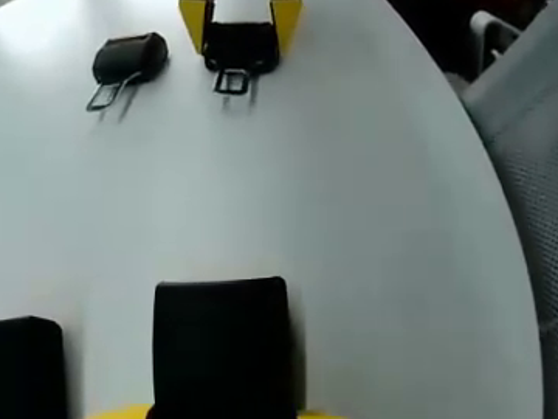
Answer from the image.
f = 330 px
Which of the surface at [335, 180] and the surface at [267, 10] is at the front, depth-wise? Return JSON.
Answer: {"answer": "surface at [335, 180]"}
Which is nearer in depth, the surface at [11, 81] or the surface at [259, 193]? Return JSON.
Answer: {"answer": "surface at [259, 193]"}
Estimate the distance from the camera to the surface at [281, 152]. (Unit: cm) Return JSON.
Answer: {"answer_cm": 19.4}
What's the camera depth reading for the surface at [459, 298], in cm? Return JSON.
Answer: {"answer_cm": 15.4}
